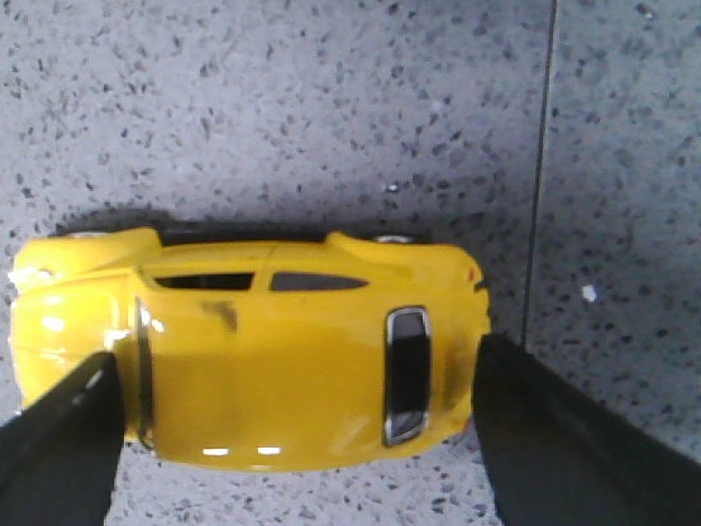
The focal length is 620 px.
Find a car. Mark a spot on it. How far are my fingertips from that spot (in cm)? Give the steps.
Where the fingertips would meet: pixel (308, 391), depth ~ 11.7 cm
Car: pixel (268, 354), depth ~ 10.9 cm
Ahead = object depth - fingertip depth = 10.9 - 11.7 = -0.8 cm
Right of the fingertips ~ -0.7 cm
Down from the fingertips ~ -0.8 cm
Straight-line distance = sqrt(ahead**2 + right**2 + down**2) = sqrt((-0.8)**2 + (-0.7)**2 + (-0.8)**2) = 1.3 cm
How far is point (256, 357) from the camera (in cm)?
10.9
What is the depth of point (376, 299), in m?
0.112
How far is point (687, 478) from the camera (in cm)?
6.9
